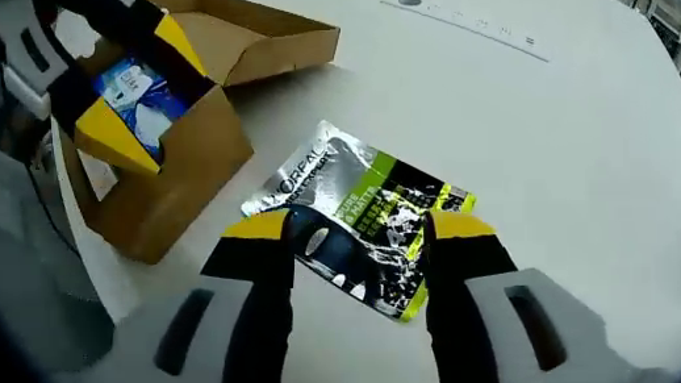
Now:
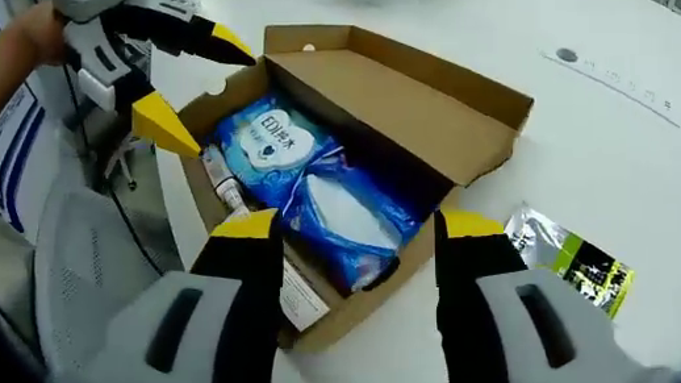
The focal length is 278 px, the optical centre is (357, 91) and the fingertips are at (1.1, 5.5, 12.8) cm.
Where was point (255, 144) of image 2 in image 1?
[113, 93]
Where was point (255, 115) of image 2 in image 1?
[118, 73]
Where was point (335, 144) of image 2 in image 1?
[162, 80]
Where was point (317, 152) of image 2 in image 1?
[148, 87]
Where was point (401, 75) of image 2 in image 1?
[235, 26]
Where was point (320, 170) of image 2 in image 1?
[146, 100]
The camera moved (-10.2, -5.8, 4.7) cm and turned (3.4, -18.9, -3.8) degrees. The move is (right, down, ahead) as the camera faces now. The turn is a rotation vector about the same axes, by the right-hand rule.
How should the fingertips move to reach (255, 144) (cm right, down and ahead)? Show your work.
Match in image 1: (113, 93)
Lens distortion: too large to triangulate
Depth ≈ 30.0 cm
Right of the camera ≈ -11.7 cm
Down from the camera ≈ 6.1 cm
From the fingertips = (right, down, depth) − fingertips = (-11.7, 6.1, 30.0) − (1.1, 5.5, 12.8) = (-12.8, 0.6, 17.2) cm
Would closing now pinch that exact spot? no
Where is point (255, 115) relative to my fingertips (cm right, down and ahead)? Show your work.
Match in image 1: (118, 73)
Lens distortion: too large to triangulate
Depth ≈ 34.9 cm
Right of the camera ≈ -13.5 cm
Down from the camera ≈ 3.2 cm
From the fingertips = (right, down, depth) − fingertips = (-13.5, 3.2, 34.9) − (1.1, 5.5, 12.8) = (-14.6, -2.3, 22.1) cm
Would closing now pinch that exact spot? no
